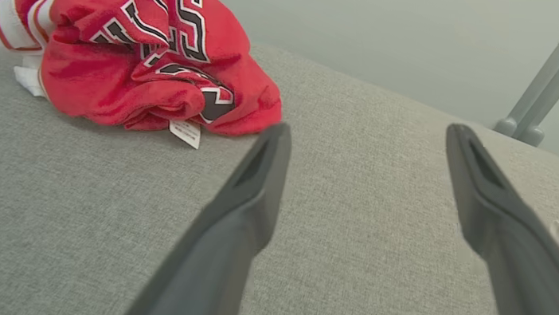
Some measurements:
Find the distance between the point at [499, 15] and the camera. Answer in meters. roughly 0.559 meters
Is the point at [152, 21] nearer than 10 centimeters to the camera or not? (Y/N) N
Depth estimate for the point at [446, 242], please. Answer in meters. roughly 0.265 meters
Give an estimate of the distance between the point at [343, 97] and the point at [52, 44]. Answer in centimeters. roughly 23.1 centimeters
